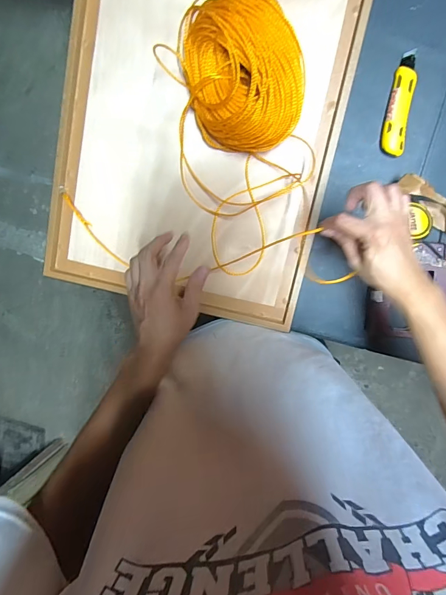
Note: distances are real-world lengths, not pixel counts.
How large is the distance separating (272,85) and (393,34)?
0.758 ft

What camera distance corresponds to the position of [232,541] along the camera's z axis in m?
0.241

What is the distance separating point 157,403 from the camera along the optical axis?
1.423 ft

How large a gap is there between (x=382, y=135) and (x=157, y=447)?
544 millimetres

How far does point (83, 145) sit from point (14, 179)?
1042mm

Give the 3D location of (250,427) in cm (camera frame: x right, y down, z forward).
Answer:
(2.7, 12.0, 33.7)

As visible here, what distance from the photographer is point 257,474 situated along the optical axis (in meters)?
0.286

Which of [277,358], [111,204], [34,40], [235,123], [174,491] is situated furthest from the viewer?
[34,40]

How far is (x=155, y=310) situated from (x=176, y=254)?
74 millimetres

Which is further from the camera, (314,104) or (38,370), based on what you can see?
(38,370)

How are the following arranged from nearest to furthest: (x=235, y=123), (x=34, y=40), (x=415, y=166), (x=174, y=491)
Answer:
(x=174, y=491)
(x=235, y=123)
(x=415, y=166)
(x=34, y=40)

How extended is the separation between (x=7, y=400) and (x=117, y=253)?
1.329 meters

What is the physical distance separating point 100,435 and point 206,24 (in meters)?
0.538

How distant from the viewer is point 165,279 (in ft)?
1.432

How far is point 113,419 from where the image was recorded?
0.423m

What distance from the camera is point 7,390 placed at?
1609mm

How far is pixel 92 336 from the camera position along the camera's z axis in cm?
151.2

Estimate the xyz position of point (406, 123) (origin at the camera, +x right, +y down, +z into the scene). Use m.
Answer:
(0.286, -0.271, 0.525)

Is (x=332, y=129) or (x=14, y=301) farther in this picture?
(x=14, y=301)

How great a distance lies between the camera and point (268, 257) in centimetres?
60.5

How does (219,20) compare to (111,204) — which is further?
(111,204)

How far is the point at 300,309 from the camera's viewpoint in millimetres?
637

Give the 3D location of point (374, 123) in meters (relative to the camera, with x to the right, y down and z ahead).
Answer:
(0.241, -0.277, 0.540)
